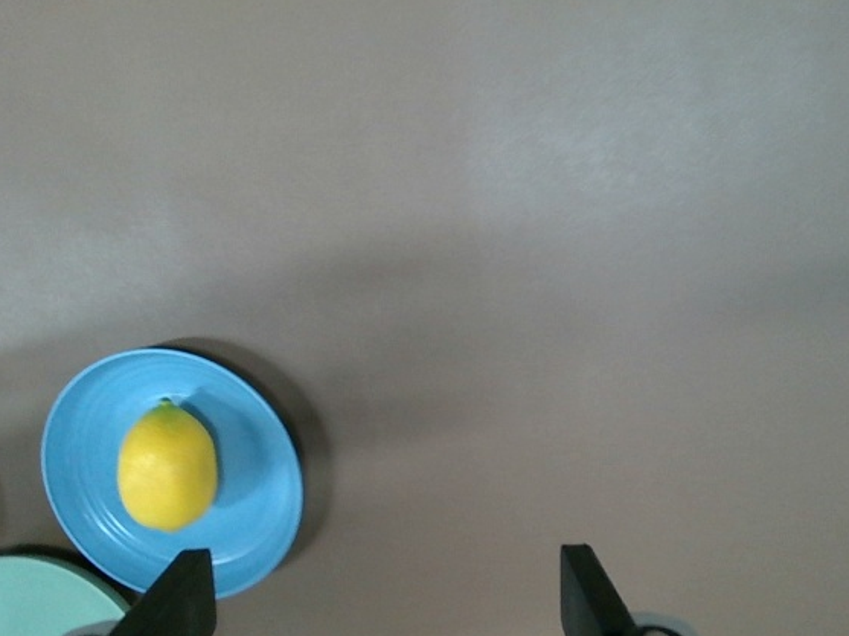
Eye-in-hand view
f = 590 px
Operator: Should a rope on the lemon be pulled rightwards to centre it in the frame?
Robot: yes
Operator: Would packing the lemon away shrink the tally of items left of the gripper in the camera's view?
Robot: yes
